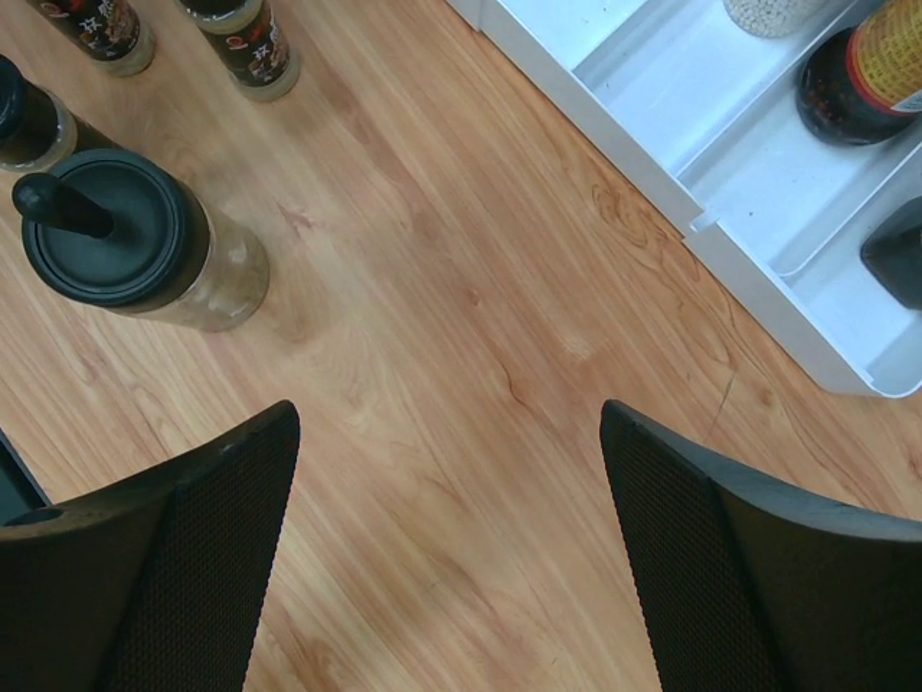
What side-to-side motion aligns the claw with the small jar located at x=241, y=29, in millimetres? left: 100
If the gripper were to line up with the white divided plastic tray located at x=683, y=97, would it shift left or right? right
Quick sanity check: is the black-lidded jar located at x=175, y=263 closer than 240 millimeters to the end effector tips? Yes.
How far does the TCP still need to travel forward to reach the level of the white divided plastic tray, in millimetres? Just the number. 244
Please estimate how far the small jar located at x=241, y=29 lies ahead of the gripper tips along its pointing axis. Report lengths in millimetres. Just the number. 201
